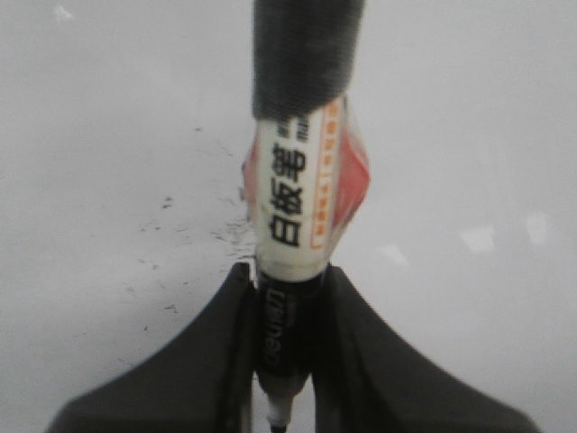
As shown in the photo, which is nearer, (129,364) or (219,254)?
(219,254)

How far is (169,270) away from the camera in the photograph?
0.773ft

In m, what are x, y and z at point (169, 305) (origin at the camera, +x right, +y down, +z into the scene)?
(-0.067, 0.061, 0.247)

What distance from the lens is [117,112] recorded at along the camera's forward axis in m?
0.194

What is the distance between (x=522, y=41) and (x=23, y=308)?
27.8 cm

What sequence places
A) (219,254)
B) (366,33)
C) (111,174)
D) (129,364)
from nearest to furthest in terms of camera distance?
(366,33)
(111,174)
(219,254)
(129,364)

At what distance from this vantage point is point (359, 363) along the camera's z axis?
7.6cm

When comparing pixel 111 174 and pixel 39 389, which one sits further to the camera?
pixel 39 389

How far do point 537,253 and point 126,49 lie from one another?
0.229 metres

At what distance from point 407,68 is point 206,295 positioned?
6.15 inches

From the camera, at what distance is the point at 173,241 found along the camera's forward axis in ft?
0.746

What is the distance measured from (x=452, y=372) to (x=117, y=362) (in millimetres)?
207

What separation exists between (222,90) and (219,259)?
0.090m

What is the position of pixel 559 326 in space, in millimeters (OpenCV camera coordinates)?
(163, 78, 269)

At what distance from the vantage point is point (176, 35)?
0.180 m

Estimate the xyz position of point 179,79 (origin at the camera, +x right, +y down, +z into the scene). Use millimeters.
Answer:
(-47, -50, 189)

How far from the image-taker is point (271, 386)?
11.3cm

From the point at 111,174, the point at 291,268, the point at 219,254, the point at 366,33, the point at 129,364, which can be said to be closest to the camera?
the point at 291,268

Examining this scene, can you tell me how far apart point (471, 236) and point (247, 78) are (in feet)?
0.468

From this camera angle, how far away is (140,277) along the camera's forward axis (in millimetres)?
237

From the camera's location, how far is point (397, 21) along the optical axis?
0.597 feet

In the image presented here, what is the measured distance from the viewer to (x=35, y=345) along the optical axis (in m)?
0.255

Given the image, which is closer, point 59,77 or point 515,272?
point 59,77
